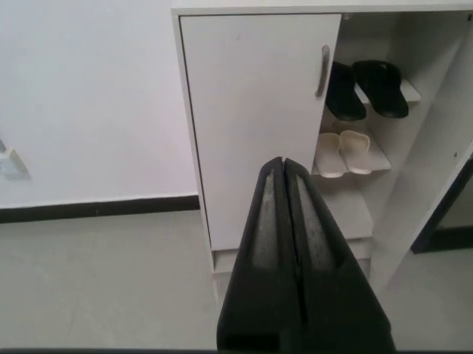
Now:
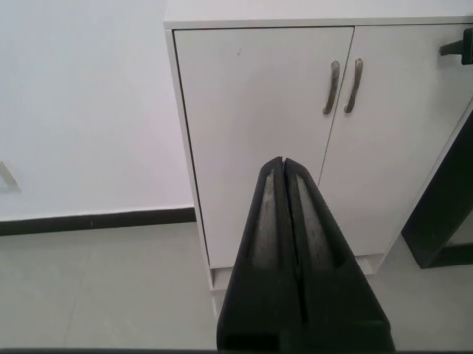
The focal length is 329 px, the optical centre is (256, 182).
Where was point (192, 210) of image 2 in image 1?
[196, 198]
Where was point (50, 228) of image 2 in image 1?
[58, 215]
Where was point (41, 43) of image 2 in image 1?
[54, 35]
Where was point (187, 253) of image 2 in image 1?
[190, 239]
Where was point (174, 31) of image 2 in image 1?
[180, 17]
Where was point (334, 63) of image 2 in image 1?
[324, 48]
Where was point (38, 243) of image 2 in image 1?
[46, 229]
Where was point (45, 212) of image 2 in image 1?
[53, 199]
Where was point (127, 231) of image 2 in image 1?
[132, 218]
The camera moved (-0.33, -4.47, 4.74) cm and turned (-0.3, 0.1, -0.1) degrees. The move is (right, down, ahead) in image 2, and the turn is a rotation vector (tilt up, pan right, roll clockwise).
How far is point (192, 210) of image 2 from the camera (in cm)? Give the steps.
In image 1: (196, 198)
Lens distortion: small
Corrected for the turn = (196, 198) rotated by (0.3, -0.1, 0.1) degrees = (195, 196)
Disparity in y = 196 - 210 = -14 px
Pixels from centre = 196 - 182 = 14 px
Depth = (focal length * move down - pixels from centre * move ahead) / disparity = (329 * (-4.47) - 14 * 4.74) / (-14) = (-1470.63 - 66.36) / (-14) = -1536.99 / (-14) = 109.8 cm
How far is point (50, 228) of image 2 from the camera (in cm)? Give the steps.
In image 1: (58, 215)
Lens distortion: small
Corrected for the turn = (58, 215) rotated by (0.3, -0.1, 0.1) degrees = (57, 213)
Disparity in y = 213 - 228 = -15 px
Pixels from centre = 213 - 182 = 31 px
Depth = (focal length * move down - pixels from centre * move ahead) / disparity = (329 * (-4.47) - 31 * 4.74) / (-15) = (-1470.63 - 146.94) / (-15) = -1617.57 / (-15) = 107.8 cm
